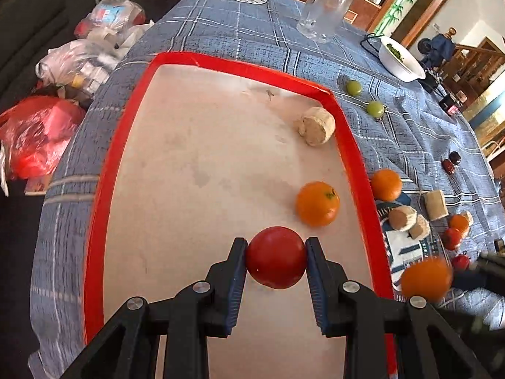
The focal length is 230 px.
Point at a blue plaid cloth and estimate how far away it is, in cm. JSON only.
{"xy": [415, 135], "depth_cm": 32.3}
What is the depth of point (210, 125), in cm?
19.2
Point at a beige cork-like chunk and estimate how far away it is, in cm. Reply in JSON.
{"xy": [316, 125], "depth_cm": 20.6}
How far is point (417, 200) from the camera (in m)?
0.258
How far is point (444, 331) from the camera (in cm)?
4.7
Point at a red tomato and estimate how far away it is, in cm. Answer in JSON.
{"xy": [276, 256], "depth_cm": 10.4}
